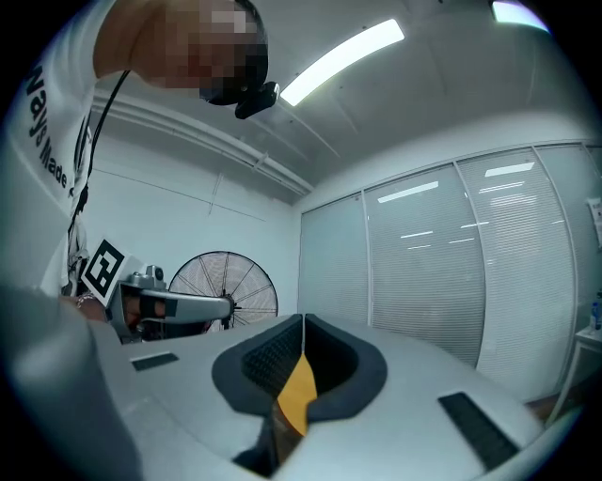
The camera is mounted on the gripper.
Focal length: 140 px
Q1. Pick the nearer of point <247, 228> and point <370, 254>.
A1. Point <370, 254>.

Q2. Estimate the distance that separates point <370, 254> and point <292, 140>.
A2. 2.38 metres.

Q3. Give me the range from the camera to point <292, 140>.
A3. 2.30 metres.

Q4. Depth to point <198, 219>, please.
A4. 1.55 metres.

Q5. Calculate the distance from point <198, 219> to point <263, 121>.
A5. 1.88 metres.

